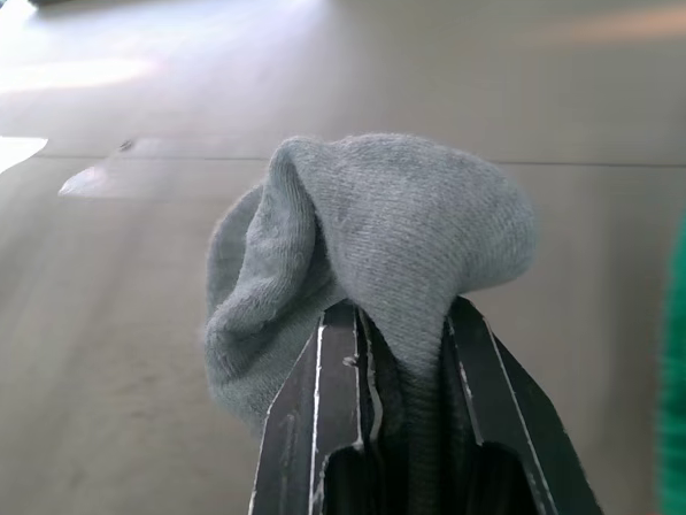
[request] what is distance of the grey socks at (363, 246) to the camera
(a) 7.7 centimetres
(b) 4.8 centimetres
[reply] a
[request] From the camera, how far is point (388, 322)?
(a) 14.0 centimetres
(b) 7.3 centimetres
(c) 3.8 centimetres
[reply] b
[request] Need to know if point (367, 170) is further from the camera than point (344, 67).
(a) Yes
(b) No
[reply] b
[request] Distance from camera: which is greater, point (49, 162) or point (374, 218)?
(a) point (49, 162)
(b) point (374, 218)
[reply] a
